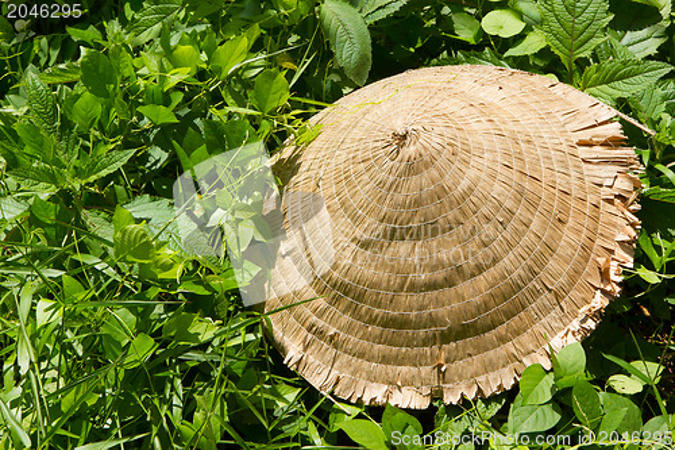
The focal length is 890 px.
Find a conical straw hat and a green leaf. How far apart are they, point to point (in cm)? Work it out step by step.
Conical straw hat: at (448, 234), depth ≈ 83.3 cm
Green leaf: at (621, 77), depth ≈ 96.4 cm
Offset in the image plane ≈ 26.5 cm
Depth offset = 96.4 - 83.3 = 13.1 cm
Total distance = √(offset in the image plane² + depth offset²) = √(26.5² + 13.1²) = 29.6 cm
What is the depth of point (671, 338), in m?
0.976
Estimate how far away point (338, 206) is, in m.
0.879
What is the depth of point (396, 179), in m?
0.844
